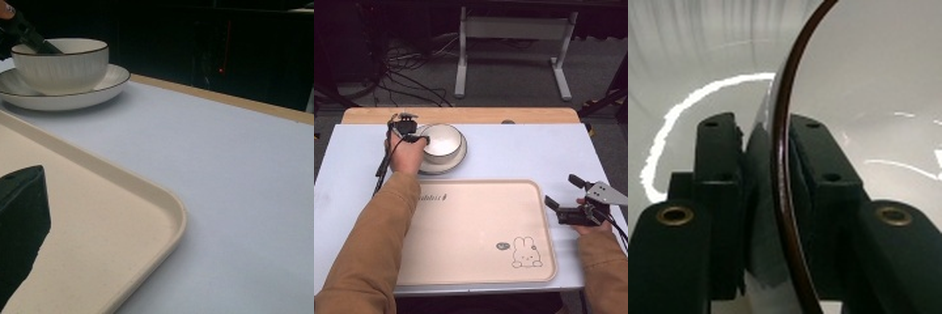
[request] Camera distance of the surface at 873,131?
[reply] ~15.1 centimeters
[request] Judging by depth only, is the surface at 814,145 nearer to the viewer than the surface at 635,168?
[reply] yes
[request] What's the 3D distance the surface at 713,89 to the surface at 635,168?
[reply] ~3.9 centimeters
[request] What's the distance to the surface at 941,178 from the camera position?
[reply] ~15.5 centimeters
